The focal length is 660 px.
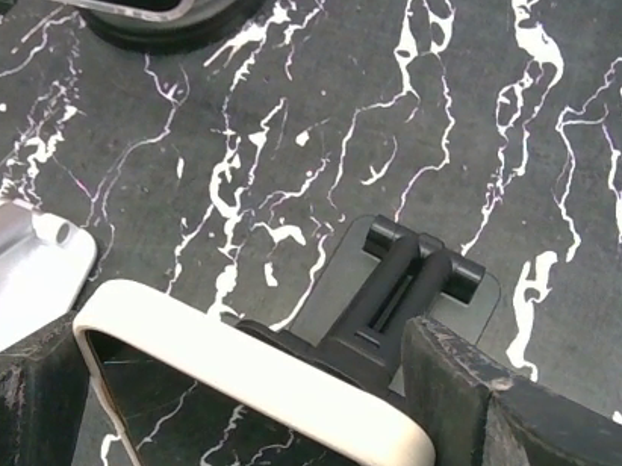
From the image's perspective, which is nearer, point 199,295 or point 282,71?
point 199,295

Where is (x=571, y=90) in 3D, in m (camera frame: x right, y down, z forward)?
(0.121, -0.067, 0.314)

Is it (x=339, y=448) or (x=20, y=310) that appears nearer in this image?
(x=339, y=448)

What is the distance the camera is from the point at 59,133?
323 mm

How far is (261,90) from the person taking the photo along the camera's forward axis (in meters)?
0.324

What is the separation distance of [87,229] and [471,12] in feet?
0.705

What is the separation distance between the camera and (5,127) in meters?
0.326

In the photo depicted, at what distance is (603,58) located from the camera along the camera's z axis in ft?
1.044

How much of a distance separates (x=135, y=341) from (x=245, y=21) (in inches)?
9.83

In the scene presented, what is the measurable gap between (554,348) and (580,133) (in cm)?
10.1

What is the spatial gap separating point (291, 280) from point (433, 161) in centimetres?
8.6

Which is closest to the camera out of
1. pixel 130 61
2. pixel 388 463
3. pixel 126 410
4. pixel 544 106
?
pixel 388 463

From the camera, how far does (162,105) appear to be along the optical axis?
1.064 ft

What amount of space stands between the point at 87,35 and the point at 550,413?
1.050 feet

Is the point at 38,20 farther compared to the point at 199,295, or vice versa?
the point at 38,20

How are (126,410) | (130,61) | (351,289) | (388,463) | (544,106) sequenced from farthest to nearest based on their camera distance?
(130,61) → (544,106) → (351,289) → (126,410) → (388,463)

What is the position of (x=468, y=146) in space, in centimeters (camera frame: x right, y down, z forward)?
(7.2, -4.0, 30.7)

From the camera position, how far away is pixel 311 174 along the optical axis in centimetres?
30.7

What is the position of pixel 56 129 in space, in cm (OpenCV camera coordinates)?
(-12.8, -5.2, 32.4)

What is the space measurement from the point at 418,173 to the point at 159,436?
18.9 centimetres

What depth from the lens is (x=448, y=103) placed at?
315mm

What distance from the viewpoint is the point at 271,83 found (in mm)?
325

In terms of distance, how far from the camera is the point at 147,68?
1.089ft
